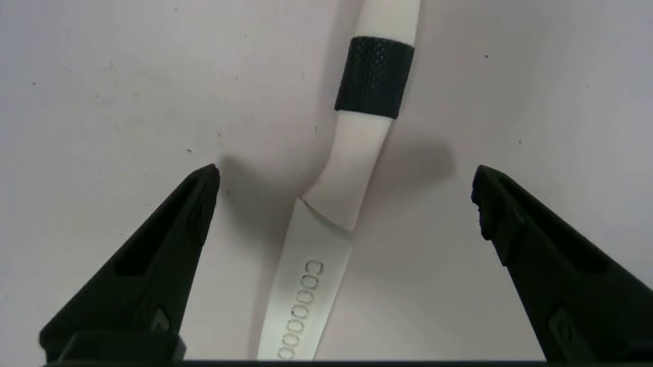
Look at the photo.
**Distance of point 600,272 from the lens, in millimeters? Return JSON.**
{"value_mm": 73}

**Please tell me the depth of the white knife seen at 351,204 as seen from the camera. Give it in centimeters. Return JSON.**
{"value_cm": 13.7}

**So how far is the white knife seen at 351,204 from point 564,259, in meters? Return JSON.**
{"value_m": 0.076}

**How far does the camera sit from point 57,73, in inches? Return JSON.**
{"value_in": 5.0}

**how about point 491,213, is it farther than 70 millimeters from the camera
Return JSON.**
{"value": true}

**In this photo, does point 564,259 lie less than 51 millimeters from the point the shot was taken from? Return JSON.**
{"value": false}

